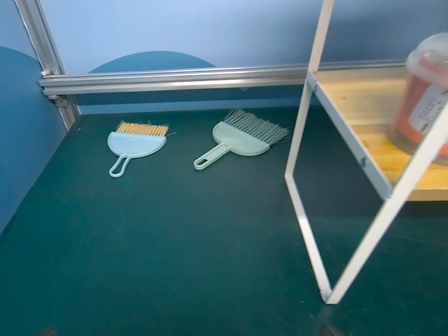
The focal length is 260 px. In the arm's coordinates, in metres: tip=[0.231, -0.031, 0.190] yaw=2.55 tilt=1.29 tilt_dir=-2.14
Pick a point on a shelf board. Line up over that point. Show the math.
Shelf board: pixel (375, 103)
Going straight down, the gripper lands: below the image
Offset right in the image ≈ 0.175 m
Offset up in the image ≈ 0.189 m
Image right, in the arm's axes = (cos(yaw), sin(yaw)) = (cos(2.55), sin(2.55)) = (-0.830, 0.558)
Image up, in the arm's axes = (-sin(yaw), cos(yaw)) = (-0.558, -0.830)
Move = offset right × image right + offset up × image up = 0.175 × (-0.830, 0.558) + 0.189 × (-0.558, -0.830) = (-0.251, -0.059) m
Target = tip + move = (0.231, -0.031) + (-0.251, -0.059) = (-0.020, -0.090) m
Length of the move = √((-0.251)² + (-0.059)²) = 0.258 m
Lined up already (within 0.02 m)? 0.258 ≥ 0.02, so no
